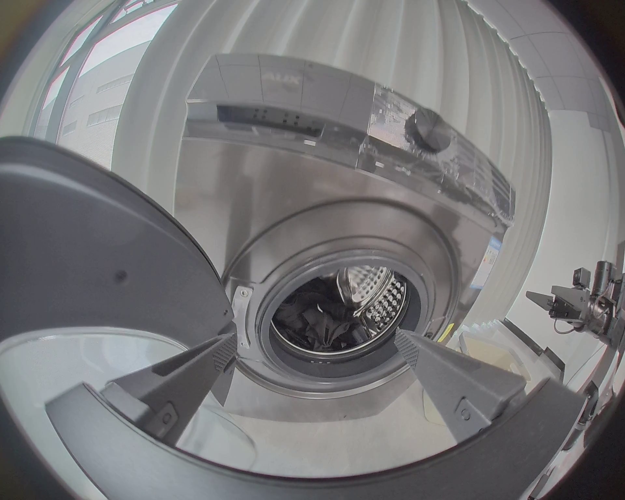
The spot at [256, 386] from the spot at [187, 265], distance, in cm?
35.9 centimeters
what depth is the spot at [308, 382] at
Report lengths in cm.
32.3 centimeters
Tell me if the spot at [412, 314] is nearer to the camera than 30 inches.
Yes
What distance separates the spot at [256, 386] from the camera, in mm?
310 millimeters
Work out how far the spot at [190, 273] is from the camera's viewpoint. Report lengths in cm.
11.7 centimeters
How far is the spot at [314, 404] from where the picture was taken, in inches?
13.9 inches
